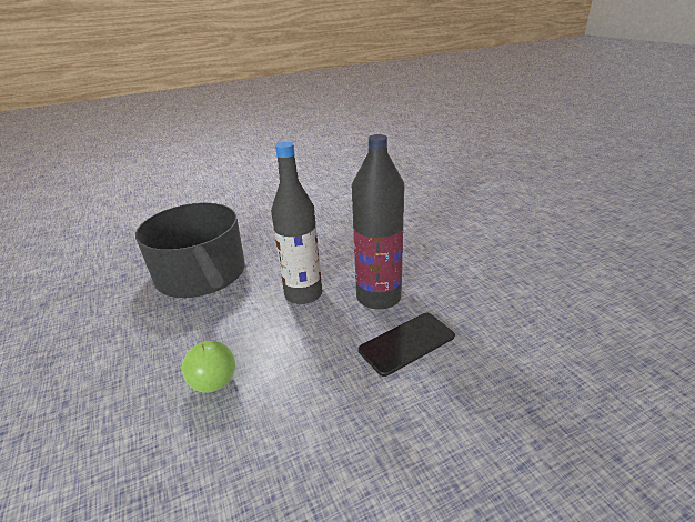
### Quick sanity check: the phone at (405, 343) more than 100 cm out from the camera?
No.

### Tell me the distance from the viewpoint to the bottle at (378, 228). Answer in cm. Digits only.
71.3

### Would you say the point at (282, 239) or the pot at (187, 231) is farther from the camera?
pot at (187, 231)

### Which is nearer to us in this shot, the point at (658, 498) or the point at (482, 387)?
point at (658, 498)

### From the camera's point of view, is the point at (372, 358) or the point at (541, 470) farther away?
point at (372, 358)

